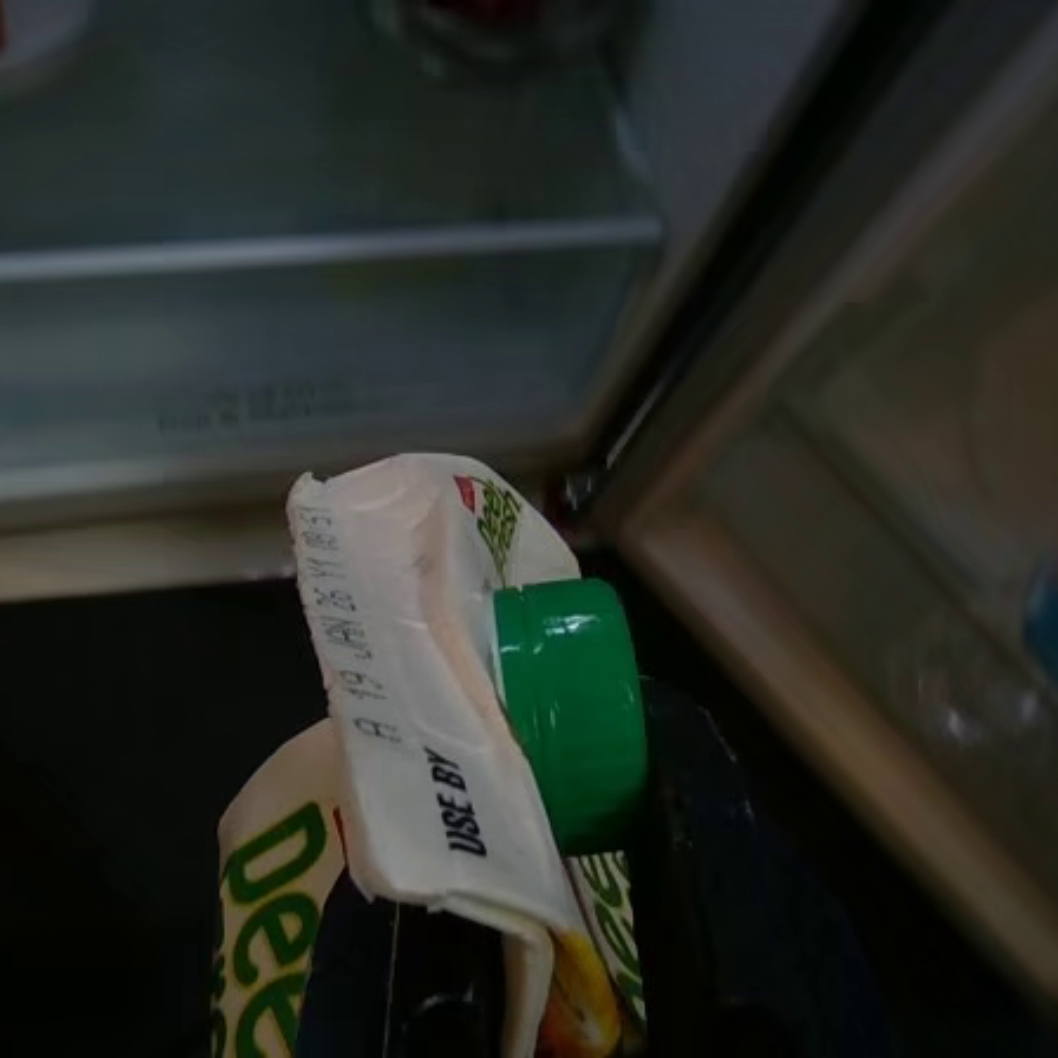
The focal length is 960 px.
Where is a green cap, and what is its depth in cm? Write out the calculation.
Position in the image: (565, 712)
Edges: (556, 581), (595, 852)
Size in pixels = sqrt((595 - 556)**2 + (852 - 581)**2) = 274 px
Physical size ~ 2.6 cm
Depth = focal length * physical size / size in pixels = 960 * 2.6 / 274 = 9.1 cm
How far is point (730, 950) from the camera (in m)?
0.066
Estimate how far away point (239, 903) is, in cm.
12.5
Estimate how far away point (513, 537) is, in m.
0.119
